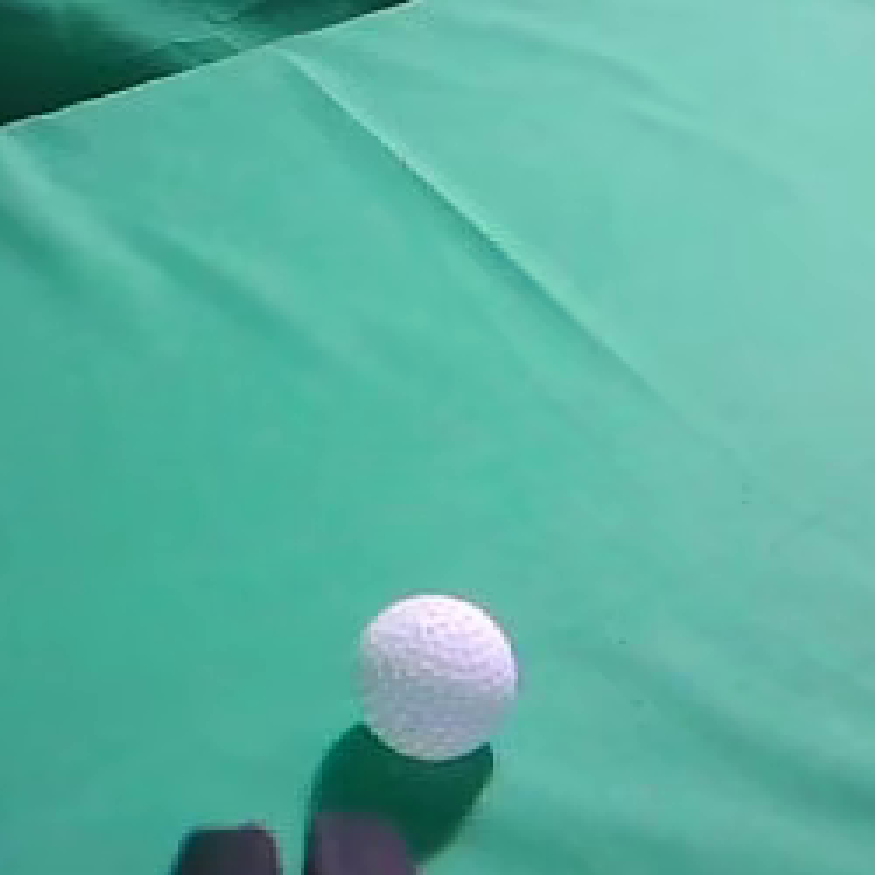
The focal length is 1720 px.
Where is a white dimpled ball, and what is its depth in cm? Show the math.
Position in the image: (432, 649)
Edge pixels: (439, 596), (439, 761)
Span in pixels = 761 - 596 = 165 px
Actual span ~ 4.0 cm
Depth = focal length * actual span / span in pixels = 1720 * 4.0 / 165 = 41.7 cm
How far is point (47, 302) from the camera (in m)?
0.615
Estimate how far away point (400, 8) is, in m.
0.769
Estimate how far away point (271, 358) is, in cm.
57.4
